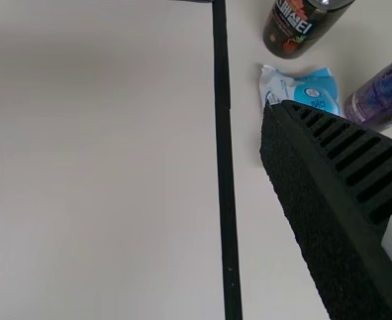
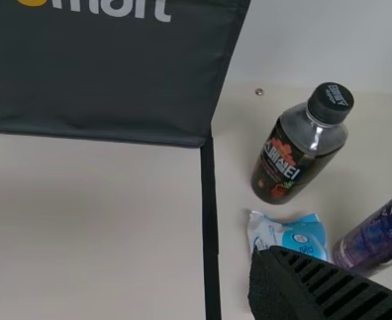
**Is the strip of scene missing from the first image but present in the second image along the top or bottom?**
top

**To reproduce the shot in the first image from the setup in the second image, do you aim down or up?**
down

